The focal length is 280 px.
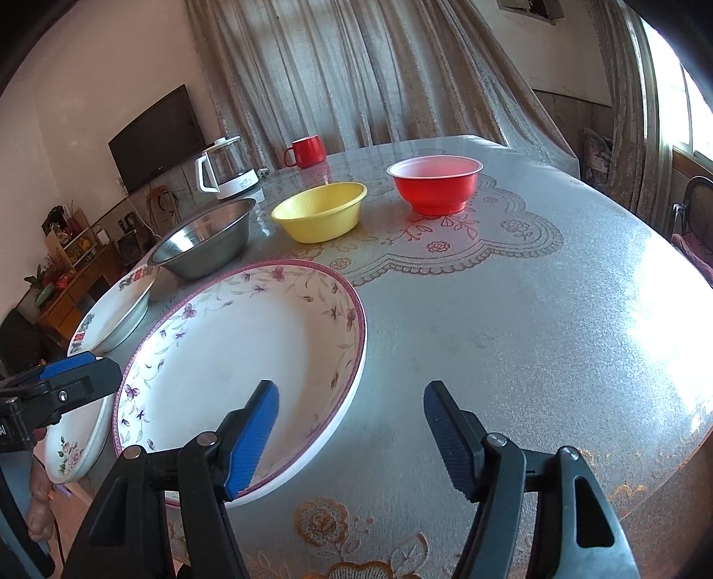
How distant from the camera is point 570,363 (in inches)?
4.84

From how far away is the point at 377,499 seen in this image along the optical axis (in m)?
0.104

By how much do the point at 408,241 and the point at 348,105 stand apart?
175.9 cm

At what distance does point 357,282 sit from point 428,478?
6.40 inches

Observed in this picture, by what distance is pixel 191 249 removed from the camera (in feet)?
0.854

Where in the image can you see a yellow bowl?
(321,212)

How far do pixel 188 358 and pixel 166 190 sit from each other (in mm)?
2401

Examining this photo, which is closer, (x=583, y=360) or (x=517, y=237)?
(x=583, y=360)

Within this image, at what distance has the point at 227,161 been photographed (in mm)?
618

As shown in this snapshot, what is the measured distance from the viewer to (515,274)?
191mm

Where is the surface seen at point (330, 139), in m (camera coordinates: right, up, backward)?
(-0.136, 1.174, -1.602)

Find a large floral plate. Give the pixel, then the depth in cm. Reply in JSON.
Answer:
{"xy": [241, 356], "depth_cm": 18.8}

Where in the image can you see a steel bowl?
(205, 241)

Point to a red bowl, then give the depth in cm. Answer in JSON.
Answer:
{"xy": [435, 183], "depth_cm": 24.8}

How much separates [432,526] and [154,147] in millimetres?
2631

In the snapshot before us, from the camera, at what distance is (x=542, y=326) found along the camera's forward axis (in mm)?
148

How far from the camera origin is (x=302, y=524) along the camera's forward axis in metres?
0.099

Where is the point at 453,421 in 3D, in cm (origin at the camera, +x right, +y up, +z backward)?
(3.4, -3.7, -8.1)

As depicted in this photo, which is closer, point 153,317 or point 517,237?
point 517,237

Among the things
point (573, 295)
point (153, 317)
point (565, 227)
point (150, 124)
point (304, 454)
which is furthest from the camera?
point (150, 124)

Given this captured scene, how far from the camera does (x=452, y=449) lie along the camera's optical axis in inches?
3.06
